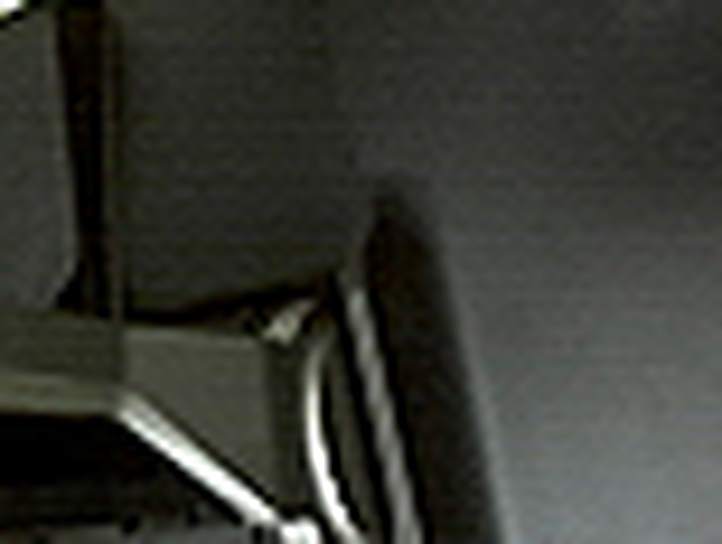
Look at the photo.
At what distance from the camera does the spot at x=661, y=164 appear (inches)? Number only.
15.1
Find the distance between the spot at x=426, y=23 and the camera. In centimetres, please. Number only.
41.8
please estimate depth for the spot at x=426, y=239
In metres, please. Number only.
0.411
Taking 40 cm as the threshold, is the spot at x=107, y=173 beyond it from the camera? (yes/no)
Yes
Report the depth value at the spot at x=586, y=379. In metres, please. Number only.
0.390
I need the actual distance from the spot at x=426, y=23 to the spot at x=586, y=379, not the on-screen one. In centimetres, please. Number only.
18.4
